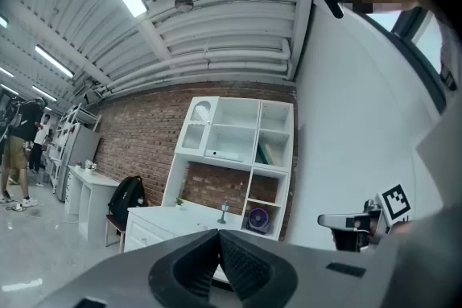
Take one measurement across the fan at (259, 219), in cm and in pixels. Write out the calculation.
Real size: about 14.5 cm
Edges: (249, 217), (268, 222)
Size in pixels = sqrt((268 - 249)^2 + (222 - 217)^2) = 20 px
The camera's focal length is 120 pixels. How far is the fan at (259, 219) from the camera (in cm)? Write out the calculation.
Distance = focal length * real size / size in pixels = 120 * 14.5 / 20 = 87.0 cm
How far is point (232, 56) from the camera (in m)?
1.253
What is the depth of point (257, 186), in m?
1.188
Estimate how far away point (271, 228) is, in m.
0.872
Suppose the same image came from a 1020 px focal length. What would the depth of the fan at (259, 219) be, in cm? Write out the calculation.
Distance = focal length * real size / size in pixels = 1020 * 14.5 / 20 = 739.5 cm
